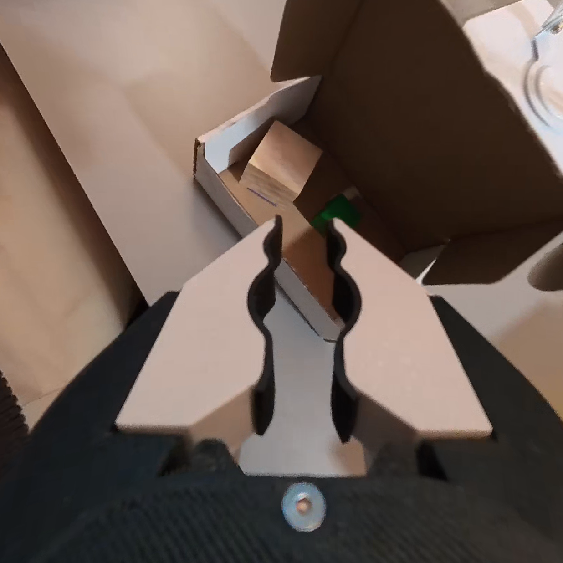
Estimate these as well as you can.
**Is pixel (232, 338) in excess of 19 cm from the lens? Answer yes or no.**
no

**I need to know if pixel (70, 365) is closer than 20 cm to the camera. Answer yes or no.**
no

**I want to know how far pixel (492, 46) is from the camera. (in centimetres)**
I'd estimate 35.4 cm.

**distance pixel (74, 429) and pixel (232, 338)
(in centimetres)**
approx 3.2 cm

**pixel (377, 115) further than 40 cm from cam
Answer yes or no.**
no

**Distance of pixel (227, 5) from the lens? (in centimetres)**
Estimated at 28.2 cm.

